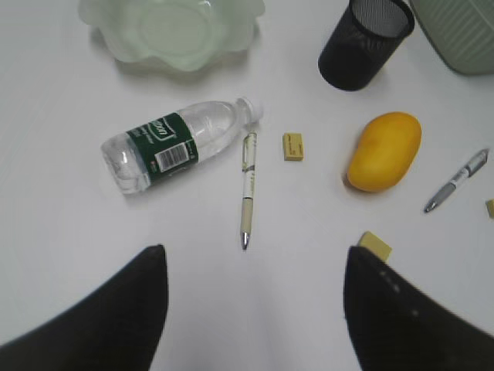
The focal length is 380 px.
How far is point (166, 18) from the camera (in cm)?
49.9
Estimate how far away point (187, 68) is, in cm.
44.6
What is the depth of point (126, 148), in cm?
35.6
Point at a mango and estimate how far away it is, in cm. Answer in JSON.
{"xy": [388, 146], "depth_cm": 41.3}
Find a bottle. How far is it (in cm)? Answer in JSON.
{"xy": [148, 154], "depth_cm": 35.6}
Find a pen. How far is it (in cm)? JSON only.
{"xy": [479, 160], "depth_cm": 48.7}
